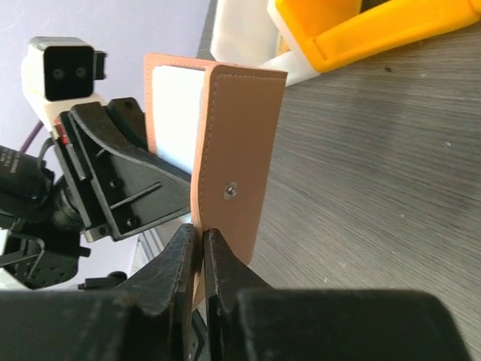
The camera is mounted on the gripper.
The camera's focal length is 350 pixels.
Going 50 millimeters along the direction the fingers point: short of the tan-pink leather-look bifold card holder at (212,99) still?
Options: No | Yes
No
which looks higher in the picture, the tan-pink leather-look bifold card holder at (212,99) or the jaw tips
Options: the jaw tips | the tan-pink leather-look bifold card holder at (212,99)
the tan-pink leather-look bifold card holder at (212,99)
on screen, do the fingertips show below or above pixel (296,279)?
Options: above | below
above
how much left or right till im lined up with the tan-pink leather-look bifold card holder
5 millimeters right
